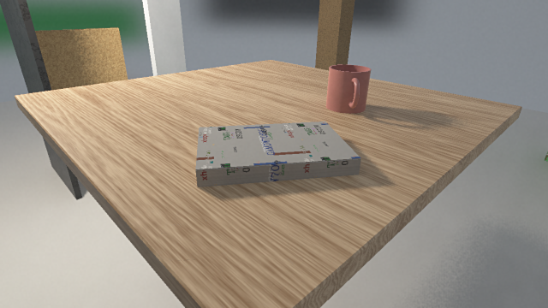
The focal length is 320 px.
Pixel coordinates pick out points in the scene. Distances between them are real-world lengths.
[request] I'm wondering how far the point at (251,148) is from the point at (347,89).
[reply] 30 cm
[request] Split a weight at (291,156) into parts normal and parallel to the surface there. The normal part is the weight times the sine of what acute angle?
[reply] 90°
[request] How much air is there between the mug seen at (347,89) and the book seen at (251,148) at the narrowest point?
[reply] 11 cm
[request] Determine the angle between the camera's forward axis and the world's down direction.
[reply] 65°
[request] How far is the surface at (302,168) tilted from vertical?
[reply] 1°
